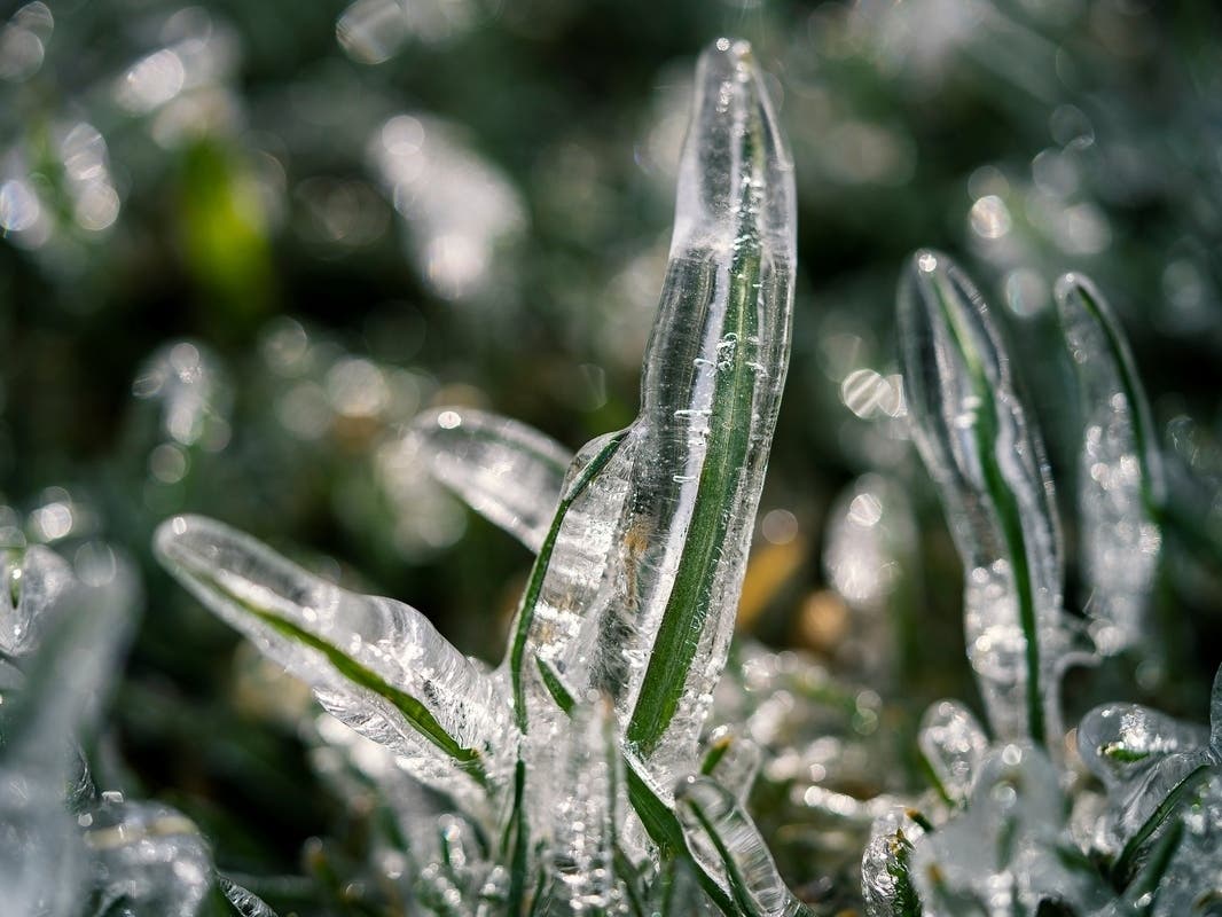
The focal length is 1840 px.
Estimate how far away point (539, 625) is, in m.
0.150
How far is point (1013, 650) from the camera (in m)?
0.165
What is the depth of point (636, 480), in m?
0.148
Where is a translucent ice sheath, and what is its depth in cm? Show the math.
Location: (680, 444)
Edges: (631, 744), (746, 47)
Size in pixels = √((746 − 631)² + (744 − 47)²) = 706 px
True size ≈ 5.7 cm
Distance from the camera = focal length × true size / size in pixels = 1840 × 5.7 / 706 = 14.9 cm
